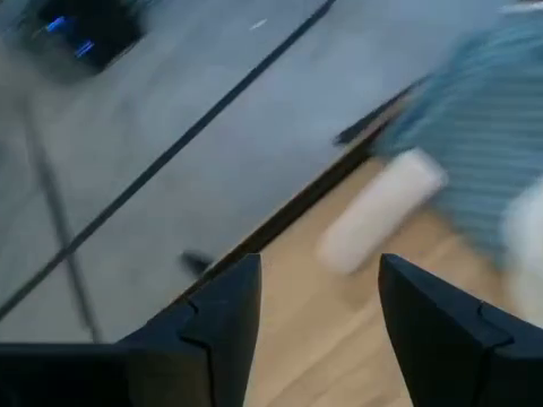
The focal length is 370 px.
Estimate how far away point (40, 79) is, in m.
3.073
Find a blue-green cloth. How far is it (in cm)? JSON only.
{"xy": [524, 107], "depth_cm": 39.4}
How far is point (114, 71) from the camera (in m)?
2.632
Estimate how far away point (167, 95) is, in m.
2.271
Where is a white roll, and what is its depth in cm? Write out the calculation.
Location: (381, 211)
Edge pixels: (323, 265), (431, 159)
Size in the image = √((431 - 323)² + (265 - 159)²) = 151 px
True size ≈ 18.5 cm
Depth = focal length · true size / size in the image = 370 · 18.5 / 151 = 45.3 cm
